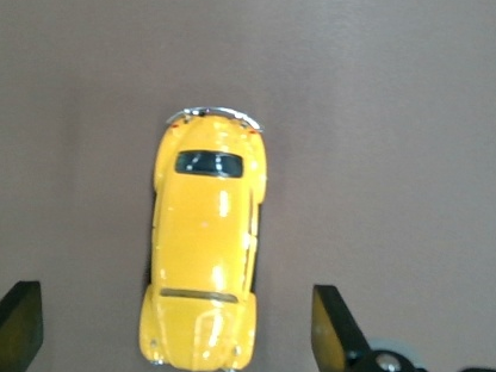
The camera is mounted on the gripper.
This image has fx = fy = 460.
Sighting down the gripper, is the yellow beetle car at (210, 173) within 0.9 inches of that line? no
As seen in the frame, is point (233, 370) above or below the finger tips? below
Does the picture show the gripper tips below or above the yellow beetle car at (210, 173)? below
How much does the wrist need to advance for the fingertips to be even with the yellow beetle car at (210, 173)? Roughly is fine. 2 centimeters
